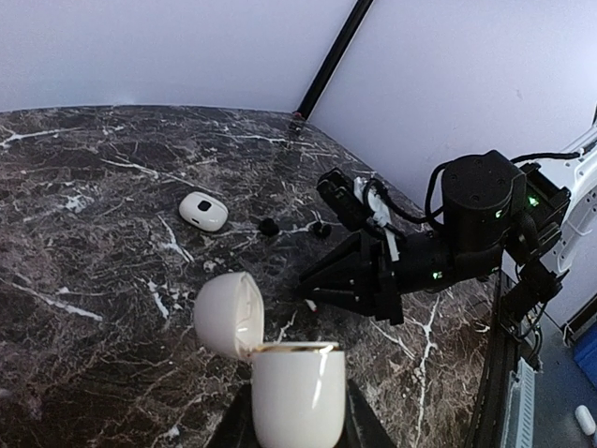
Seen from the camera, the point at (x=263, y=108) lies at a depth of 84 cm.
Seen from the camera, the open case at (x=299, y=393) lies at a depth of 6 cm.
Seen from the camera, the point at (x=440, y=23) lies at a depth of 69 cm.
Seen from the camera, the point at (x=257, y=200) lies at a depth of 45 cm.
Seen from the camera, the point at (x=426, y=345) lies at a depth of 37 cm.
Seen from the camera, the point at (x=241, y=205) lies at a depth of 42 cm.
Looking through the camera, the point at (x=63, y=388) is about 15 cm away.
